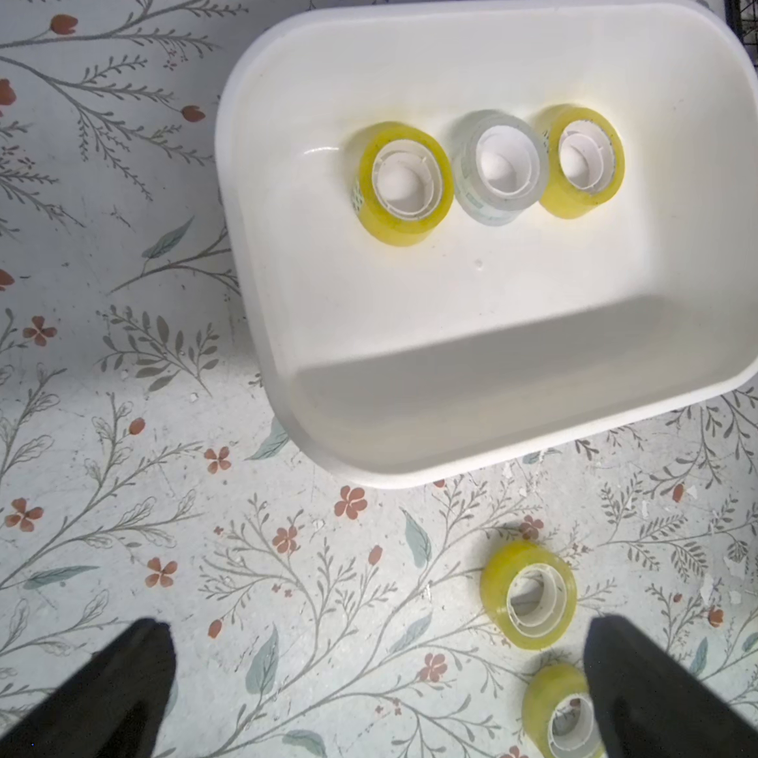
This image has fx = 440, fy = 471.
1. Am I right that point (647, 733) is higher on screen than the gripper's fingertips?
no
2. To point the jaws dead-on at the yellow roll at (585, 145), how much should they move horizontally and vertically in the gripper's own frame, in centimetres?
right: 12 / up: 9
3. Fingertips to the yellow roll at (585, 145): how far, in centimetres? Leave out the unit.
26
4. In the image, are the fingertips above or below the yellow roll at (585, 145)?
below
